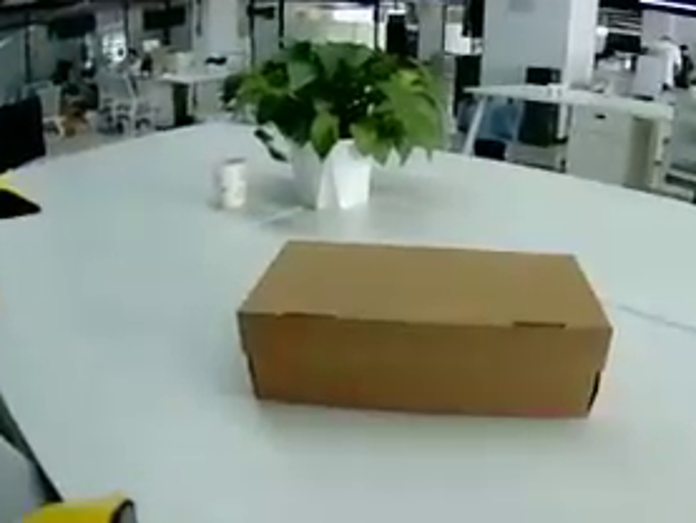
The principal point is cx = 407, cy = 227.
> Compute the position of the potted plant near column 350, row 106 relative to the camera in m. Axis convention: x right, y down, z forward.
-0.124, -0.255, 0.821
